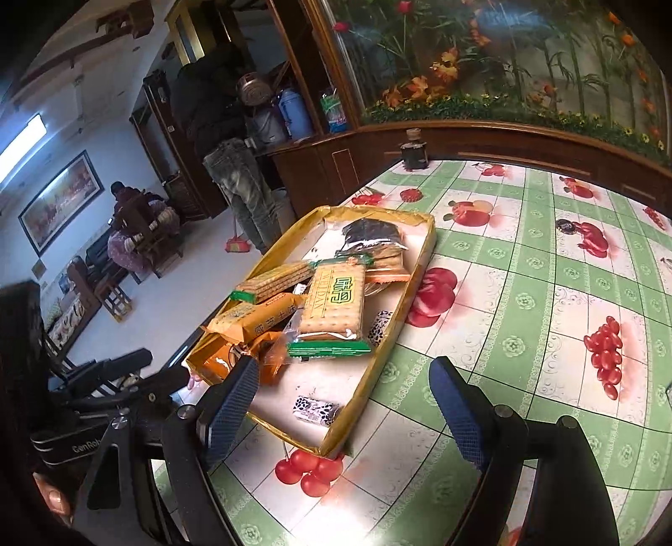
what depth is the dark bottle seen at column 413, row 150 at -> 508 mm.
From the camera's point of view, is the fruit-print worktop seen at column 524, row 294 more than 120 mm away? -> Yes.
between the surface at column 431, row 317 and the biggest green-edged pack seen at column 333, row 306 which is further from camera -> The surface at column 431, row 317.
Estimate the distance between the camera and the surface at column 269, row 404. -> 221 mm.
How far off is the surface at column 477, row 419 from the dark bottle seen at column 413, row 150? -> 575 mm.
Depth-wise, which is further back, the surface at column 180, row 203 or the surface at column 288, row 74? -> The surface at column 180, row 203.
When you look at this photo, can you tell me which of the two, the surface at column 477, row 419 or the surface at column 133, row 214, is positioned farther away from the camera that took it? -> The surface at column 133, row 214.
